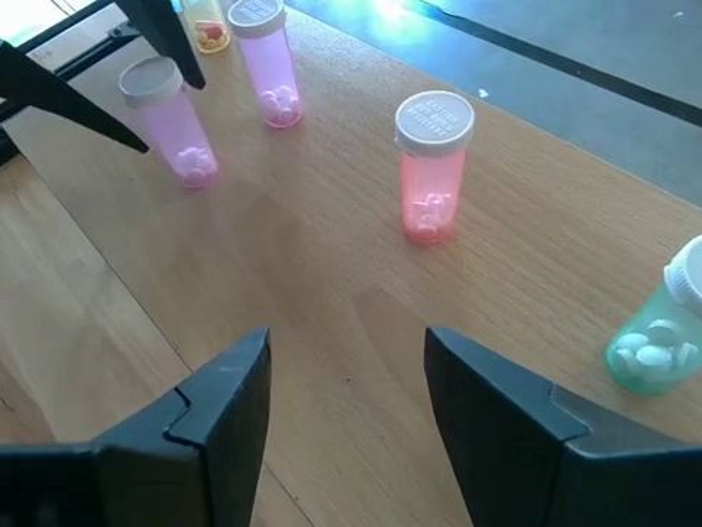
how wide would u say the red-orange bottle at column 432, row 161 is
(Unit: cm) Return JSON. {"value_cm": 2.3}
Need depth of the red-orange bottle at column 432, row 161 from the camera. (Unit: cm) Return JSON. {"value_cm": 16.4}
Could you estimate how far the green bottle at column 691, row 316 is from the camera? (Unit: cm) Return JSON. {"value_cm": 12.1}
